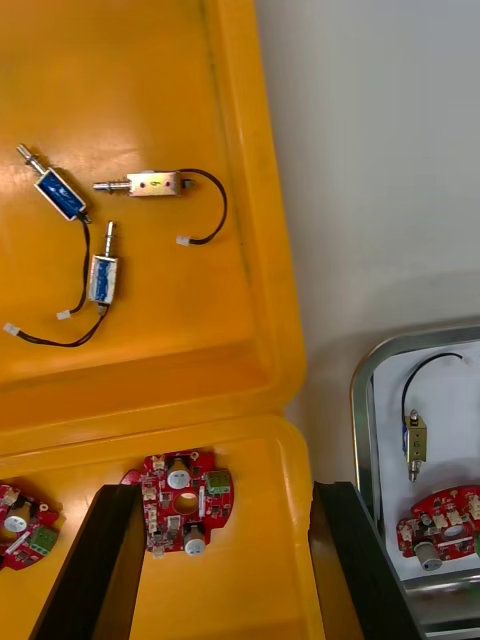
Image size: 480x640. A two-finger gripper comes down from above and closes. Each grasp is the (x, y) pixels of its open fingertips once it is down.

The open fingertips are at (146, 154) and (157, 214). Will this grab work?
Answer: Yes

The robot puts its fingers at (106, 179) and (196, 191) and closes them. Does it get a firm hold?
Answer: No

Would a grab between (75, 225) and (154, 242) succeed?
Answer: No

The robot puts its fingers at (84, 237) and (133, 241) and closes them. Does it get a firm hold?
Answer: Yes

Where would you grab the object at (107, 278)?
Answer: [[78, 255], [137, 265]]

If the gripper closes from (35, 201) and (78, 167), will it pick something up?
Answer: Yes

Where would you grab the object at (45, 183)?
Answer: [[42, 217], [86, 168]]

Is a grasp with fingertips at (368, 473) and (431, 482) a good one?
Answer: No

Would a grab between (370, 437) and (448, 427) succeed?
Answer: Yes

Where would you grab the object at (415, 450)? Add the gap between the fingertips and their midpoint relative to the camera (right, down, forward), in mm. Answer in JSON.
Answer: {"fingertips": [[385, 429], [433, 425]], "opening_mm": 36, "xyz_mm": [134, 87, 291]}

